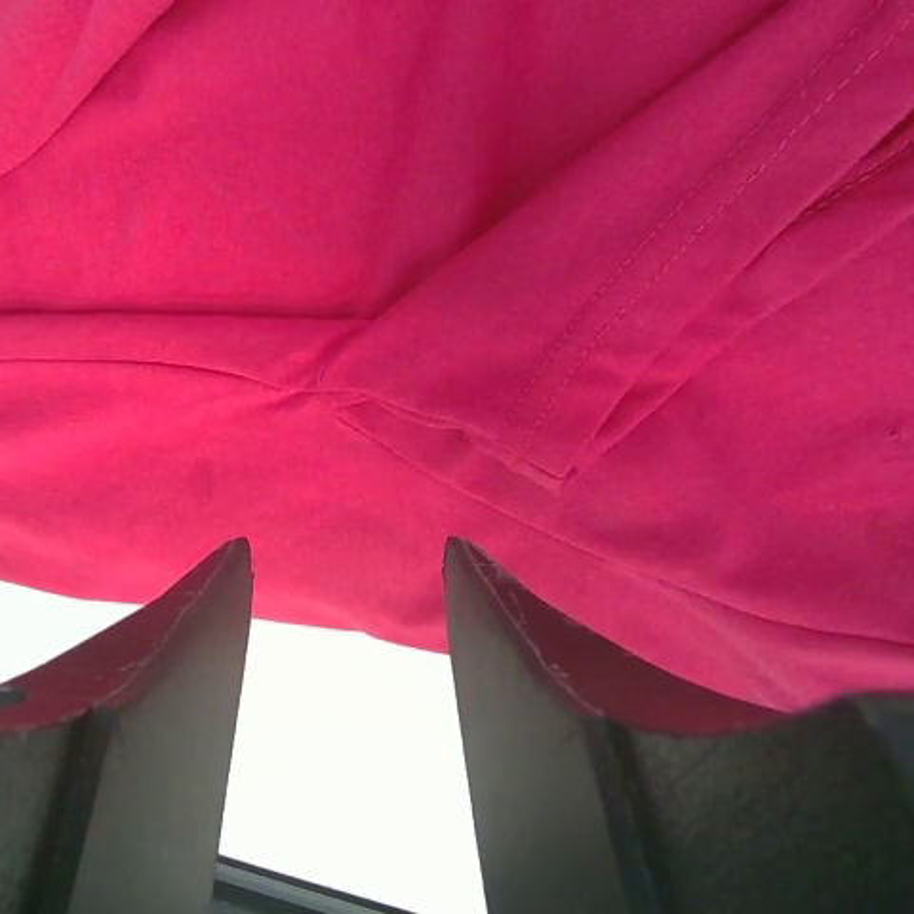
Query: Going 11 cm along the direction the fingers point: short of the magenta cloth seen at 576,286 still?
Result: no
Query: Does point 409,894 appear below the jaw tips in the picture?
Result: yes
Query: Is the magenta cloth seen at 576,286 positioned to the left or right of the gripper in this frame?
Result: right
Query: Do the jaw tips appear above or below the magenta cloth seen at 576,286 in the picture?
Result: below
